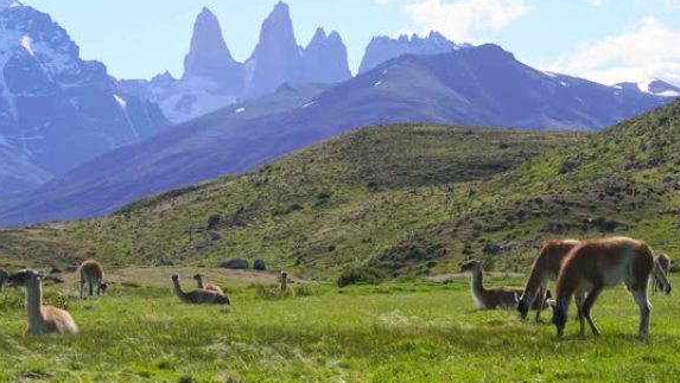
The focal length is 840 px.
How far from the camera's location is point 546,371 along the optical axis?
16.3m

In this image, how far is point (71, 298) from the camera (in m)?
44.6

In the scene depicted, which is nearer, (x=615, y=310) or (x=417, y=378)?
(x=417, y=378)

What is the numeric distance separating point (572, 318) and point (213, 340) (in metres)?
11.3

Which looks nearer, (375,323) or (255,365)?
(255,365)

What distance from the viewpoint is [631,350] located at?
18.1 meters

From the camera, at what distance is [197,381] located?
53.4 feet

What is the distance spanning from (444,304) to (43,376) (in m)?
24.7

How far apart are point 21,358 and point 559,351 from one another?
1174 cm

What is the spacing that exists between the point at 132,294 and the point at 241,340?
30.7 meters

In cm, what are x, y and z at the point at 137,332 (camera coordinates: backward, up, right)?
(-2444, -410, -589)

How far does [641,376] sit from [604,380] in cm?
66

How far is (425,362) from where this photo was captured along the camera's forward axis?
18244 millimetres

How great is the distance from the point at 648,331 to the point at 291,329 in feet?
33.1

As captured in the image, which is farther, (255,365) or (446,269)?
(446,269)

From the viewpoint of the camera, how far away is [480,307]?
32777 millimetres

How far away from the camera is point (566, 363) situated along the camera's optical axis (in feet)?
55.3

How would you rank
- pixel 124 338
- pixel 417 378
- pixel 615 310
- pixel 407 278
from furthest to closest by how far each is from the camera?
pixel 407 278
pixel 615 310
pixel 124 338
pixel 417 378

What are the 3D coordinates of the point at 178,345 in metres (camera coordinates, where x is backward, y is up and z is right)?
(-21.50, -3.94, -4.12)

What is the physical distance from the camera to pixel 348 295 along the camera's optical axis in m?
50.5

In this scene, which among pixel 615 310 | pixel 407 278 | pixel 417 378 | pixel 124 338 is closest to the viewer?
pixel 417 378

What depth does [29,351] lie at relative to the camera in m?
19.4

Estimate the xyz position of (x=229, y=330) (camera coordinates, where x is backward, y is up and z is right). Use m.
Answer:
(-25.19, -4.15, -3.30)
